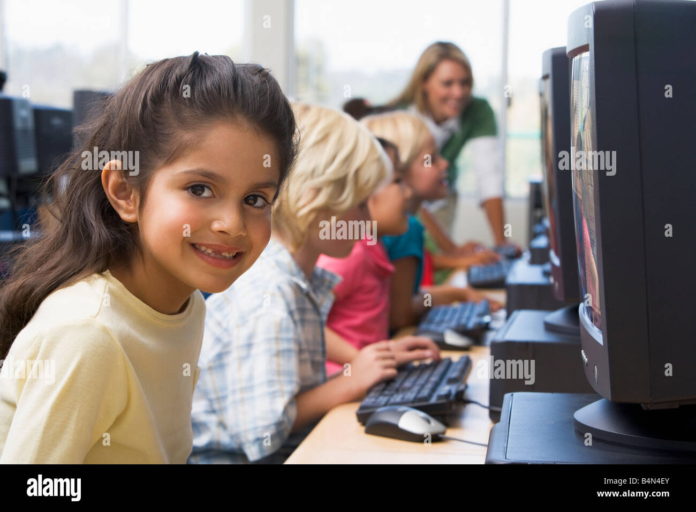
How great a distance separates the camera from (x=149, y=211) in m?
0.79

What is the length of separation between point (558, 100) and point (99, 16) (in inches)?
155

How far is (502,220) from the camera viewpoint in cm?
336

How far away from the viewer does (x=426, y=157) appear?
230cm

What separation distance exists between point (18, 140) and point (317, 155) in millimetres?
1359

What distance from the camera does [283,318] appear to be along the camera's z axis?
3.97 feet

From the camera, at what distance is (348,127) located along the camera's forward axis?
1.46 m

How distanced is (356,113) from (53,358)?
5.02ft

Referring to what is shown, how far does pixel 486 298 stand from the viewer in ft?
7.24

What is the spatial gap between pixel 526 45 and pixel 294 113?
3.35m

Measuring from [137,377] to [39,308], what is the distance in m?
0.12

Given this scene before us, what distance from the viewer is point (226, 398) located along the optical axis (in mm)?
1189

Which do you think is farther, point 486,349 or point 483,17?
point 483,17

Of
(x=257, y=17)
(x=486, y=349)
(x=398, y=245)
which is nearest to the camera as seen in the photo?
(x=486, y=349)

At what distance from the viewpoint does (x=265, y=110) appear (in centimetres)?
81

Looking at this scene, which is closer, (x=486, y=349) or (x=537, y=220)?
(x=486, y=349)

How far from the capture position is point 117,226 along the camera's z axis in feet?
2.81

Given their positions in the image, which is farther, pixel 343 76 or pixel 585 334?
pixel 343 76

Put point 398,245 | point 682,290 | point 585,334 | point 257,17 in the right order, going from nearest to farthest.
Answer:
point 682,290 < point 585,334 < point 398,245 < point 257,17

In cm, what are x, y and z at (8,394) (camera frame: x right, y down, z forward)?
(-35, 14, 77)

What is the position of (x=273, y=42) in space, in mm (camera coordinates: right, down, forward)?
(-399, -1141, 3986)

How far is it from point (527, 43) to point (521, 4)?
21 cm

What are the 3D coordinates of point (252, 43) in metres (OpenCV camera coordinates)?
(-0.51, -1.14, 3.99)
